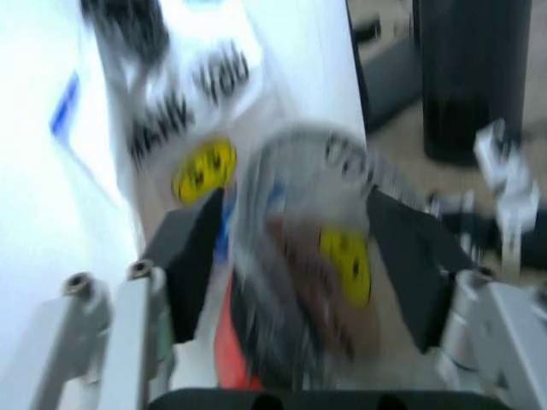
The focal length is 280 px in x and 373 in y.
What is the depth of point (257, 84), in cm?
46.2
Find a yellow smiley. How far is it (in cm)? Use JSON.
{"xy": [208, 170], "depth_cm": 44.6}
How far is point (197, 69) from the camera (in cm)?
41.1
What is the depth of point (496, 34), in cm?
61.7
